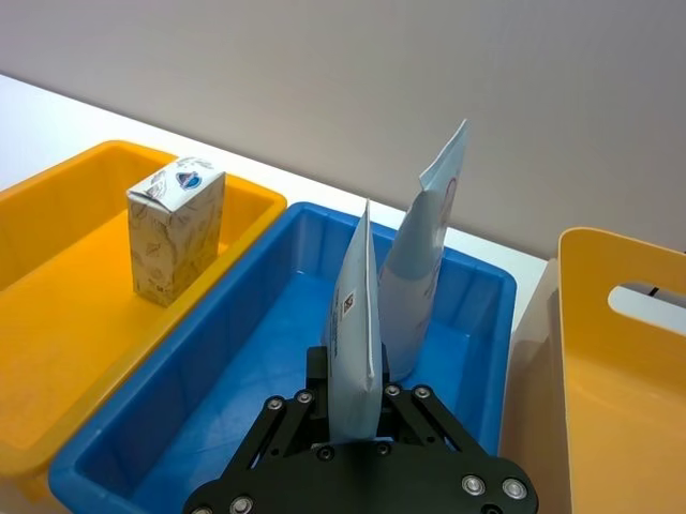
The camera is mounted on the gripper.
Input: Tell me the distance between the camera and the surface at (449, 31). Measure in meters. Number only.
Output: 0.366
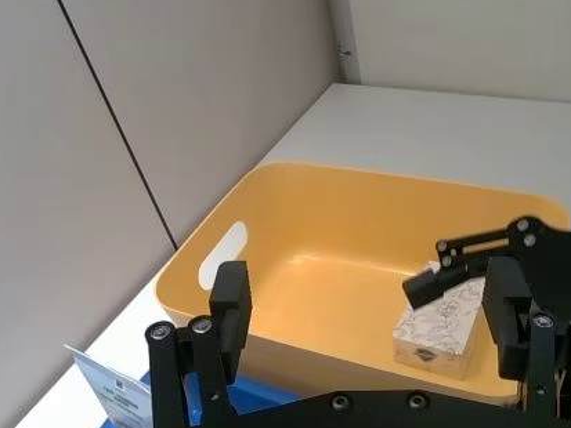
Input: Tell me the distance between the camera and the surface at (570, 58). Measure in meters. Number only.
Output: 0.770
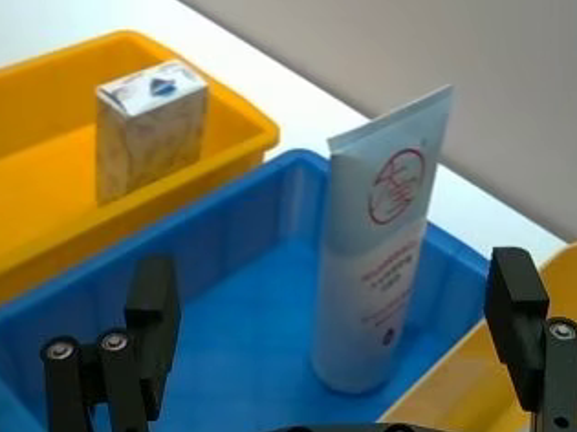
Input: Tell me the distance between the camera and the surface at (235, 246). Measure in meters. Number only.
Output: 0.457
